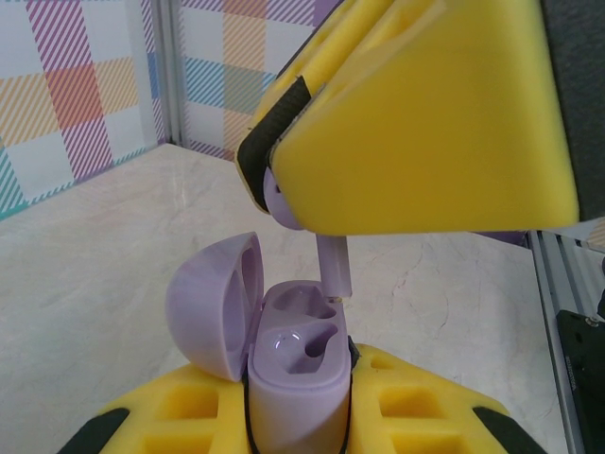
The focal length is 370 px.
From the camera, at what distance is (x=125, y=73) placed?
67.8 cm

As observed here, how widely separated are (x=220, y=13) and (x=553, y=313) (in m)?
0.718

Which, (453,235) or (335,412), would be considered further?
(453,235)

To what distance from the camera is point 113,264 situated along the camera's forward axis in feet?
1.511

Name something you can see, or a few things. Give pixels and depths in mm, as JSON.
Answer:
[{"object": "lid", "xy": [213, 306], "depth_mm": 63}, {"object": "open case", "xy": [295, 370], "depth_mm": 72}]

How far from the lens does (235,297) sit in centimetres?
7.6

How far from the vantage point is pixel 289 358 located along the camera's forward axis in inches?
2.90

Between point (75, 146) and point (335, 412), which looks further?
point (75, 146)

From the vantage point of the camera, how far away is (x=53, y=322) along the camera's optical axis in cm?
38.0

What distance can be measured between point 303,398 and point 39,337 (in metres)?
0.403

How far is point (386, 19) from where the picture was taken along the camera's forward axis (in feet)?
0.188

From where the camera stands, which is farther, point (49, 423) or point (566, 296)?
point (566, 296)

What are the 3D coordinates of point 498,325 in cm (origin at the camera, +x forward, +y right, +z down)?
(43.8, 24.0, 11.6)

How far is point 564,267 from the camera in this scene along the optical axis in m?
0.551

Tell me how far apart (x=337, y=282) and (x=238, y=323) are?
0.022 m

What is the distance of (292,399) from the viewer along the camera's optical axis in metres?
0.063

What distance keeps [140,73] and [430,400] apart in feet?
2.610

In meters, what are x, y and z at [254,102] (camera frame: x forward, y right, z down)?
(0.740, -0.085, -0.251)
